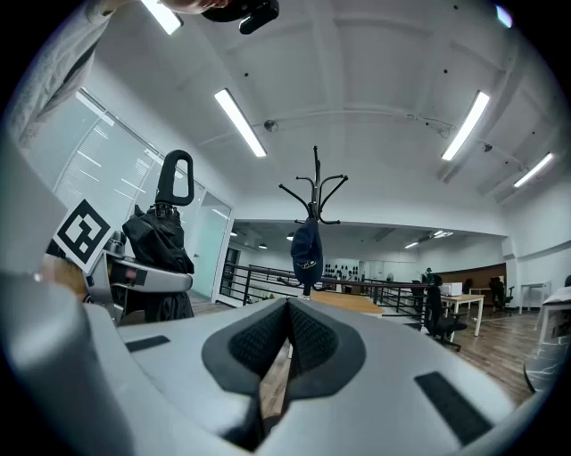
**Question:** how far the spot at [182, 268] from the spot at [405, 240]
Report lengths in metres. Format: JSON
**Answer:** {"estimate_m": 6.040}

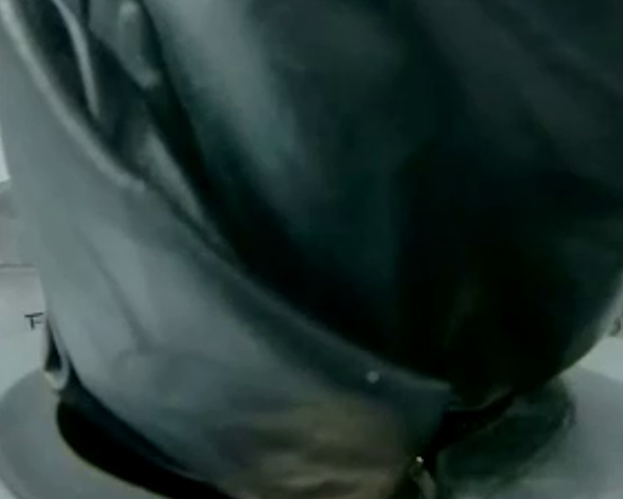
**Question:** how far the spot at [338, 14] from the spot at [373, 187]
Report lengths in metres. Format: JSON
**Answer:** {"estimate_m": 0.039}

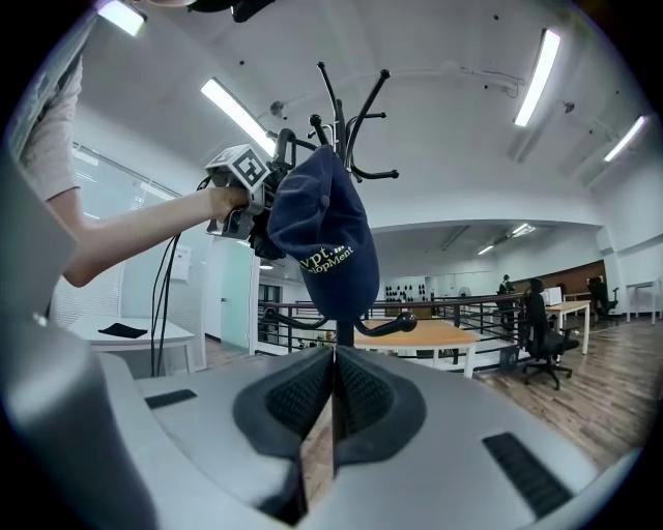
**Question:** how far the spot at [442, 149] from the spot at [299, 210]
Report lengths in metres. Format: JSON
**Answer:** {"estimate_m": 2.892}

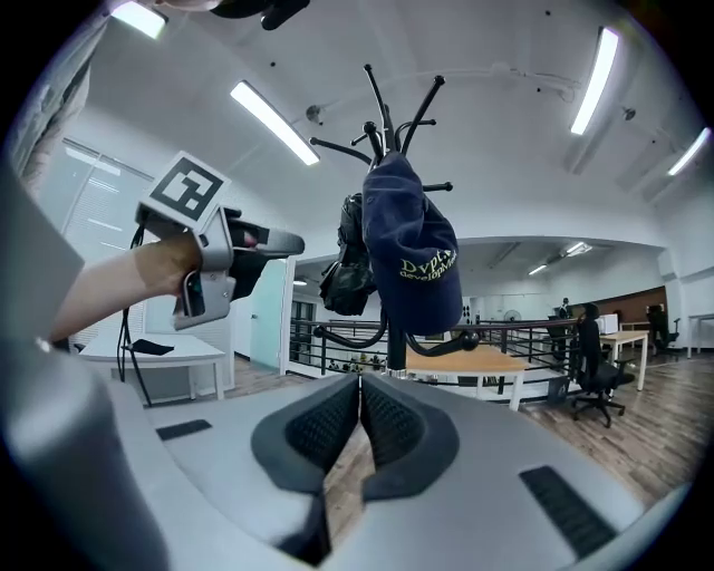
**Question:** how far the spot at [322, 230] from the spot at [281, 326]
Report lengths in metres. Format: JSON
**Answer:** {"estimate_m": 1.972}

